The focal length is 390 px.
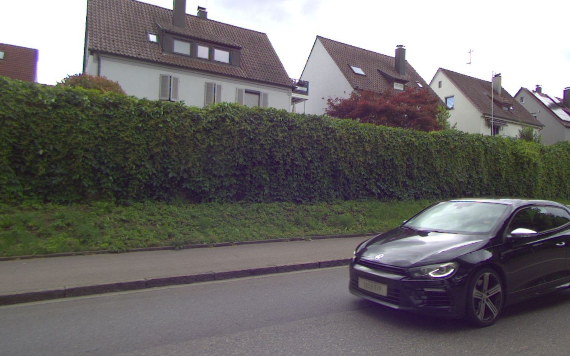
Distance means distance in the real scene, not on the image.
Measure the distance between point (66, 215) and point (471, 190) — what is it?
1569 centimetres

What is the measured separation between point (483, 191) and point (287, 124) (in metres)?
10.6

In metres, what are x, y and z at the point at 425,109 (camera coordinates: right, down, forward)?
(7.47, -3.47, 20.58)

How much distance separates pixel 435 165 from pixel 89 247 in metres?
13.1

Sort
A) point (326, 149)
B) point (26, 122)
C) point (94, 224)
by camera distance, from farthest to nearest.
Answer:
point (326, 149) → point (26, 122) → point (94, 224)

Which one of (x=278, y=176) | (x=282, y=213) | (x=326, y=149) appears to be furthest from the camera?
(x=326, y=149)

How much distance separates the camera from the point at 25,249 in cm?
751

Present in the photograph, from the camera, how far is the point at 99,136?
10273 millimetres

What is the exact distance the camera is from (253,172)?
487 inches

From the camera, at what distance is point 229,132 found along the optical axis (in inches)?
470

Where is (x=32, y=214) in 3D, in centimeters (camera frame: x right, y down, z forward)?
(-547, 76, 858)

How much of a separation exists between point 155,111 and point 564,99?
5520 cm

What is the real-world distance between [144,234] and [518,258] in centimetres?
725

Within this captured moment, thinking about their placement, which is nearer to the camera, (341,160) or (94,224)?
(94,224)

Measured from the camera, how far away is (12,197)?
9.28 metres

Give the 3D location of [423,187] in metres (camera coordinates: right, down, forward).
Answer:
(5.65, 0.38, 15.86)

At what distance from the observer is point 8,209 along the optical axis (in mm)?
8892

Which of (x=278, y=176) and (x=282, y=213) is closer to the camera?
(x=282, y=213)

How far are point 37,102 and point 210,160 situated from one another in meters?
4.50

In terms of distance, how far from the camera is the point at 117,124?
10.4 metres

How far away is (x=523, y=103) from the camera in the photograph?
152 feet

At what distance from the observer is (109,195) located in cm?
1031

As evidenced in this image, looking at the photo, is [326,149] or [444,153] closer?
[326,149]
